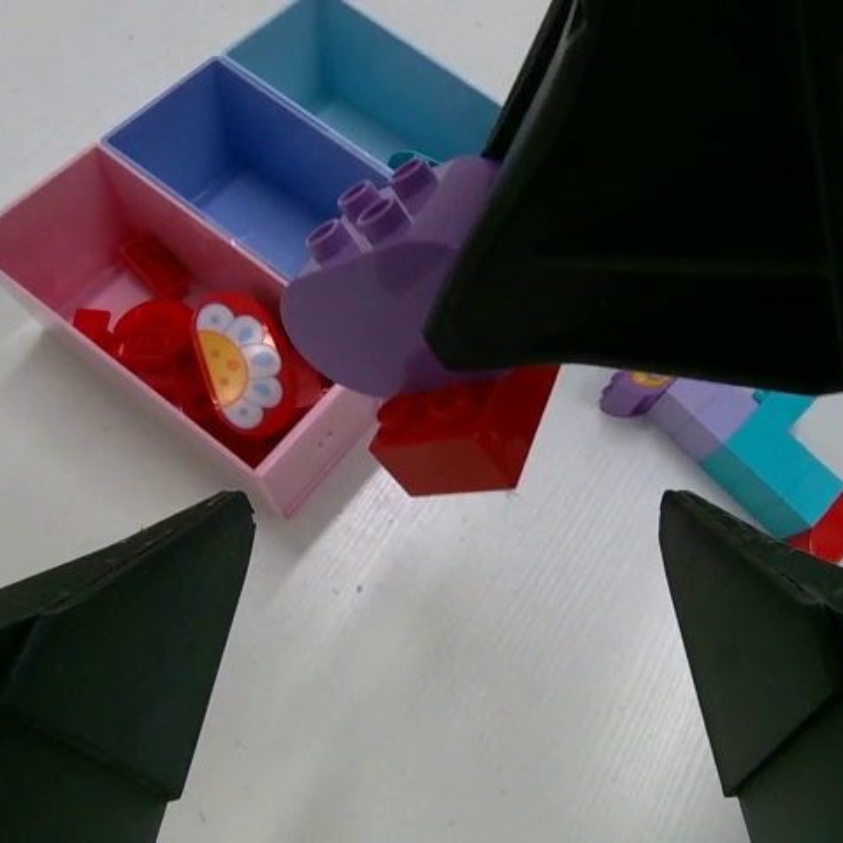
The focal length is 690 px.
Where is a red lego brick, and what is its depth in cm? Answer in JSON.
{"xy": [462, 438], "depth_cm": 14.5}
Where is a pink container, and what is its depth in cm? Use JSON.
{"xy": [53, 246], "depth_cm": 31.8}
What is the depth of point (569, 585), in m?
0.335
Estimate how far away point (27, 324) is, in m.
0.349
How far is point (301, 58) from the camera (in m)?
0.383
